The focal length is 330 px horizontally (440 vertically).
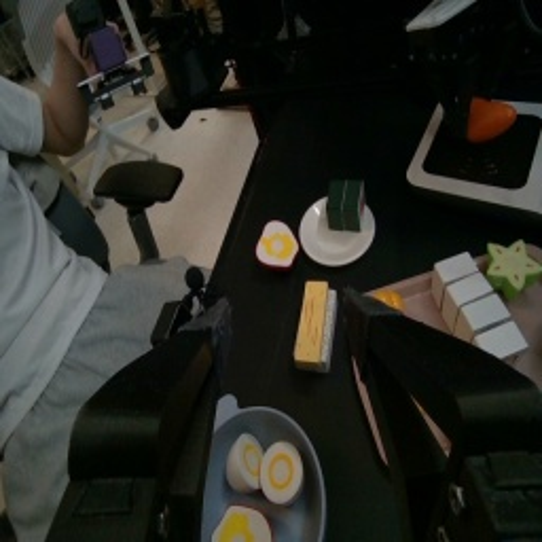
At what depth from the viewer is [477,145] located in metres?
0.443

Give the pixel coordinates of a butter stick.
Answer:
(314, 324)

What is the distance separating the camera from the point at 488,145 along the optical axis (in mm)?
438

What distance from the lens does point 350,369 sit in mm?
362

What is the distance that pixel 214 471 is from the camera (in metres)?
0.322

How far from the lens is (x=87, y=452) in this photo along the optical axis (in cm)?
6.1
